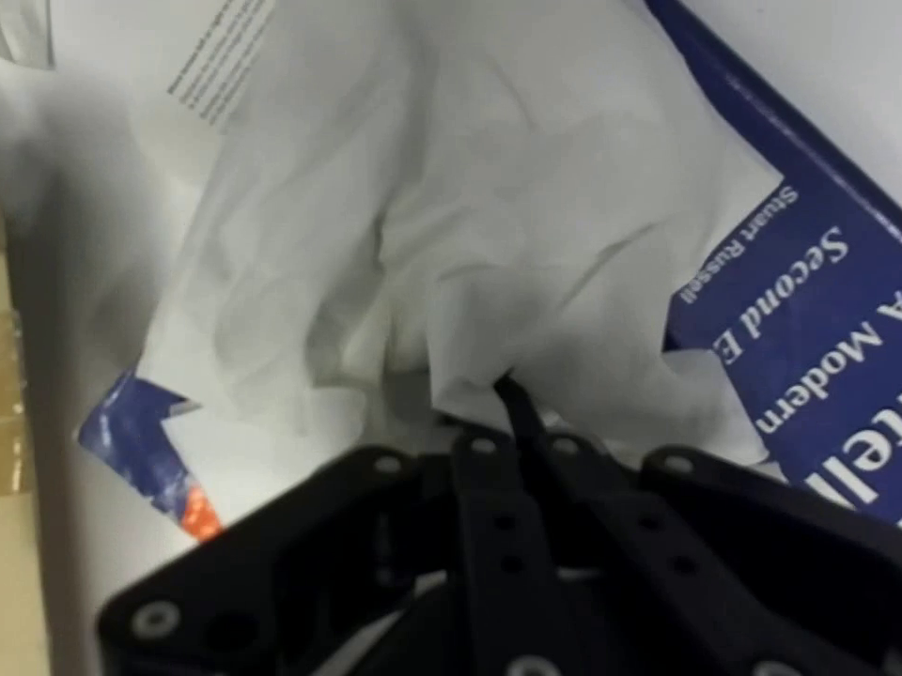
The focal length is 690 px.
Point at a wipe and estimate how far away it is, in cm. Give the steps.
Location: (486, 179)
Opposite edges: (186, 241), (716, 241)
Span in pixels = 716 - 186 = 530 px
Real span ≈ 12.1 cm
Depth = focal length × real span / span in pixels = 690 × 12.1 / 530 = 15.8 cm
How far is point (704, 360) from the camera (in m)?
0.17
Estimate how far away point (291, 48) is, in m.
0.15
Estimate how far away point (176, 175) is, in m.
0.21
